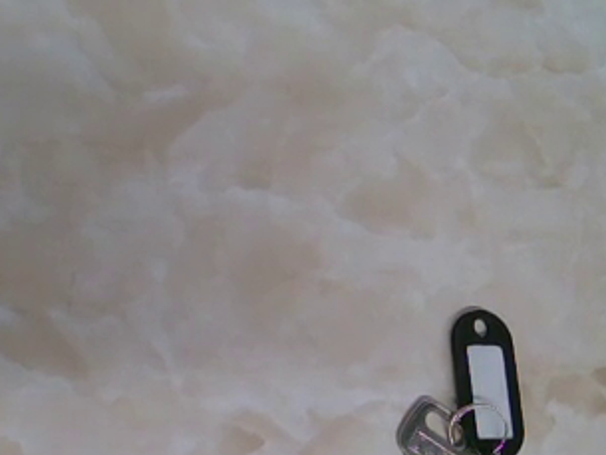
Say the depth of point [507, 227]. [inches] Answer in JSON.
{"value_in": 11}
Going by depth from the camera, is the worktop located at [40, 219] the nearer one relative to the loose key located at [448, 448]? Answer in JSON.
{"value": true}
What's the range from the camera to point [241, 66], in inches? Answer in JSON.
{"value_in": 10}
Guess how far point [422, 358] is from the lens. [inches] Answer in JSON.
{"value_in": 10}
